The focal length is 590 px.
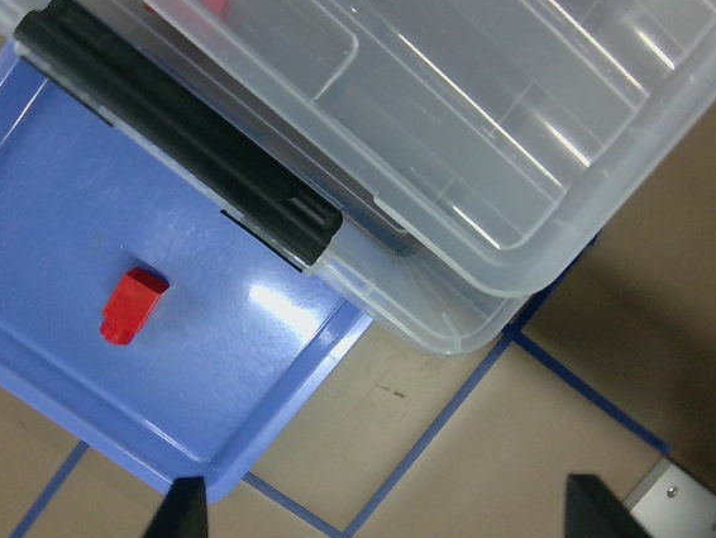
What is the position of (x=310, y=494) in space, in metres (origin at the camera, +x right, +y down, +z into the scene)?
(-0.042, 0.199, 0.516)

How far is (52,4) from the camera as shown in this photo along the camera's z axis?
0.274 meters

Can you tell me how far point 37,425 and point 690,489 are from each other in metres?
0.574

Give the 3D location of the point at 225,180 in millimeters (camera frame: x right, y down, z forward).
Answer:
(-66, -44, 290)

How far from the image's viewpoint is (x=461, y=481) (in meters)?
0.527

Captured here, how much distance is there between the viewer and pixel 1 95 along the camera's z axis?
415 millimetres

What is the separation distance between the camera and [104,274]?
0.463 m

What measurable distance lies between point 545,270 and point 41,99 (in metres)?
0.381

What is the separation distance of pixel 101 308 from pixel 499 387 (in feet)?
1.116

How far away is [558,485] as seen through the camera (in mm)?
536

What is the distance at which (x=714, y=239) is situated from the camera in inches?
19.85

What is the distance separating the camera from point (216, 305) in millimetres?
476

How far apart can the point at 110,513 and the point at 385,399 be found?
25.8 cm

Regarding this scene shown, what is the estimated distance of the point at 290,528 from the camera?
0.520m

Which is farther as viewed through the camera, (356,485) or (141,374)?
(356,485)

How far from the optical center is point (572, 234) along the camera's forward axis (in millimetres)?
310

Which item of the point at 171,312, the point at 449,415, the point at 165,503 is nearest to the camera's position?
the point at 165,503

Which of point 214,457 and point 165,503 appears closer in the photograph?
point 165,503

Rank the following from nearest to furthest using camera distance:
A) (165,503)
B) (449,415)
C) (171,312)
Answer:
(165,503) < (171,312) < (449,415)

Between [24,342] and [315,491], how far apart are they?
0.274 meters

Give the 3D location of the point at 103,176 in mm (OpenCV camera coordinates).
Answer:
(-197, -72, 449)

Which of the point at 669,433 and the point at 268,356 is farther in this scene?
the point at 669,433

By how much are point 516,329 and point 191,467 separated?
0.985ft
